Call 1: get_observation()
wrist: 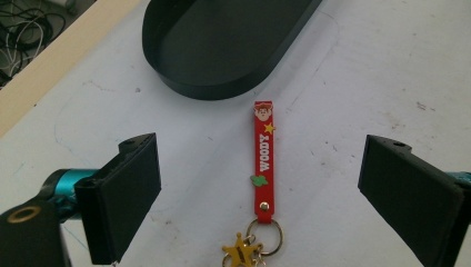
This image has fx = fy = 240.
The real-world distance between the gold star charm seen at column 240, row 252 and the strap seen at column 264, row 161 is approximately eight centimetres.
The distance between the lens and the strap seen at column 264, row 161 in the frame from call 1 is twenty-one centimetres.
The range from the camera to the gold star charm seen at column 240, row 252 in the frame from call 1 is nineteen centimetres.
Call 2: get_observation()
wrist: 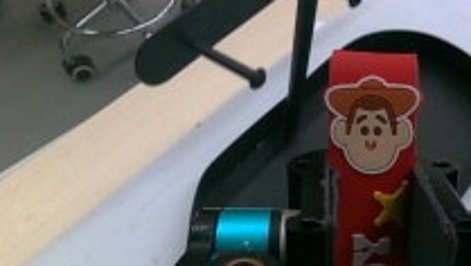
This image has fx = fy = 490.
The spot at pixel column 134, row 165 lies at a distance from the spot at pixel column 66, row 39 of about ninety-nine centimetres.
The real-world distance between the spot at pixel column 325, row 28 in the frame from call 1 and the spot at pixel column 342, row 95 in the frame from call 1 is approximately nine centimetres.
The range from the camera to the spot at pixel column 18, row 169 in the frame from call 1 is twenty-four centimetres.
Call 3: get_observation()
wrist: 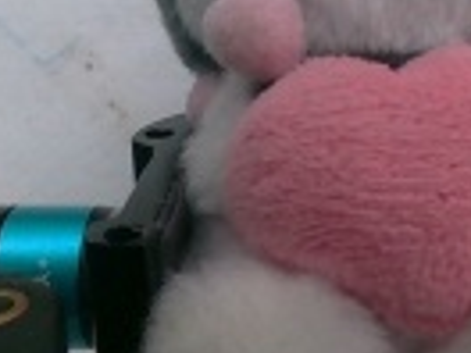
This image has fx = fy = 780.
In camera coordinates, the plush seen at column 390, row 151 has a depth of seven centimetres.
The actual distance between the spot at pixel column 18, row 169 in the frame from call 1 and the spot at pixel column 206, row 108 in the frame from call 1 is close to twenty centimetres.
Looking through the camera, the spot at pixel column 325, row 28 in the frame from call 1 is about twenty-seven centimetres away.
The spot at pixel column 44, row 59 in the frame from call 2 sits one hundred thirty-seven centimetres from the camera.
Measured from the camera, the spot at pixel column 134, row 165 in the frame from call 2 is forty-one centimetres away.
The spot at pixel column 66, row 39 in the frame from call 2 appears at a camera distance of one hundred thirty-one centimetres.
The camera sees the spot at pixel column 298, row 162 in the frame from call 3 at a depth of seven centimetres.
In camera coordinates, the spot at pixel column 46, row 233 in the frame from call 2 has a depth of thirty-eight centimetres.
